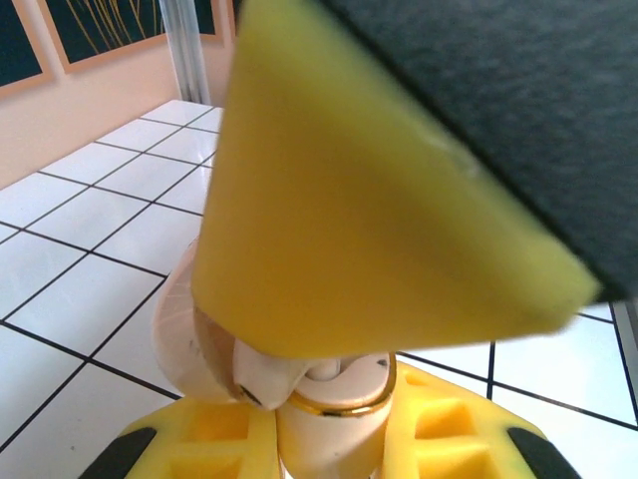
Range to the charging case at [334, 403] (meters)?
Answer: 0.060 meters
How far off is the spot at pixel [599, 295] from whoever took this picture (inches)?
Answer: 1.2 inches
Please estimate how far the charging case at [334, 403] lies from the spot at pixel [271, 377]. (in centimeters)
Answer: 1.2 centimeters
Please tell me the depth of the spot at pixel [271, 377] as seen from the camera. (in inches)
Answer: 2.2 inches
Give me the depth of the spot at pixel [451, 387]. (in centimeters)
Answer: 7.2 centimeters
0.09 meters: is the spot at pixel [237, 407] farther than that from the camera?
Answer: nope
